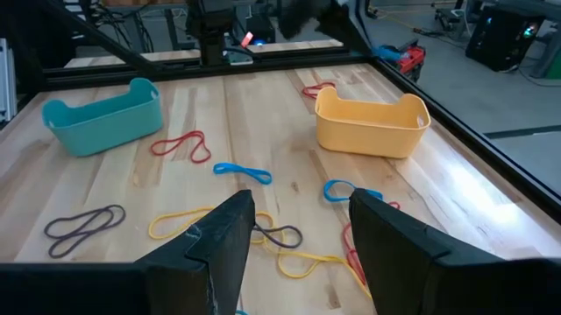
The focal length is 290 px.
If the teal basket seen at (92, 127) were slid sideways to the farther side edge of the photo, which edge would it reach, right or left?
Right
To slide the yellow plastic tub seen at (371, 128) away from the centre of the photo, which side of it should I push, left or right?
Left
Say the teal basket seen at (92, 127) is blown rightward. Does it drift toward the edge or the middle of the image?
The middle
